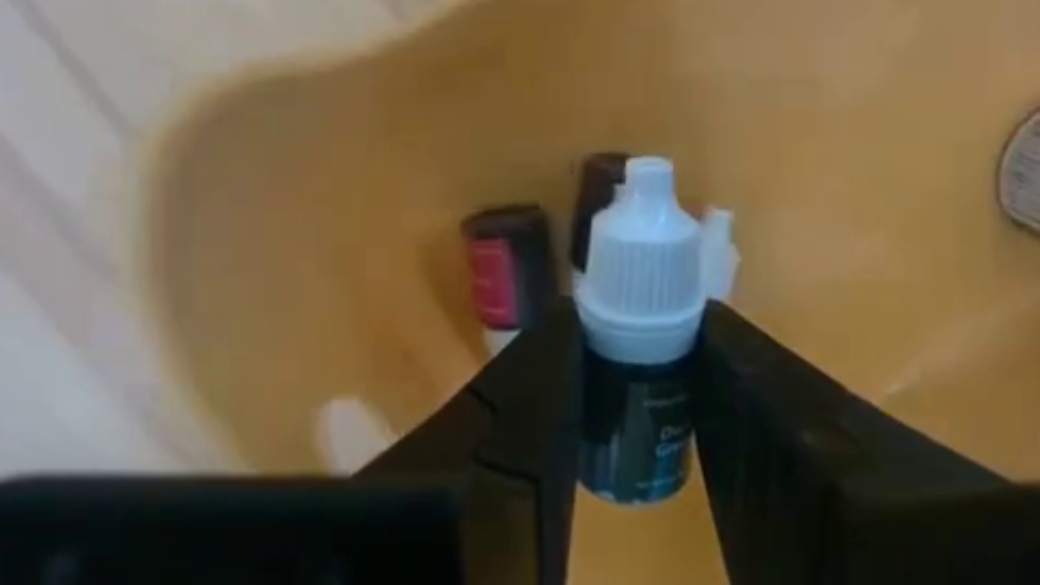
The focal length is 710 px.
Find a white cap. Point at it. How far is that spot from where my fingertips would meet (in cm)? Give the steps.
Where the fingertips would meet: at (640, 336), depth ≈ 10.9 cm
White cap: at (639, 294), depth ≈ 9.1 cm
Forward = object depth − fingertip depth = 9.1 − 10.9 = -1.8 cm
Right of the fingertips ≈ -0.2 cm
Down from the fingertips ≈ -0.8 cm
Distance = √(forward² + right² + down²) = √((-1.8)² + (-0.2)² + (-0.8)²) = 2.0 cm
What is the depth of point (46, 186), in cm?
16.6
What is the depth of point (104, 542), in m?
0.036
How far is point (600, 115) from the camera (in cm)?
15.7
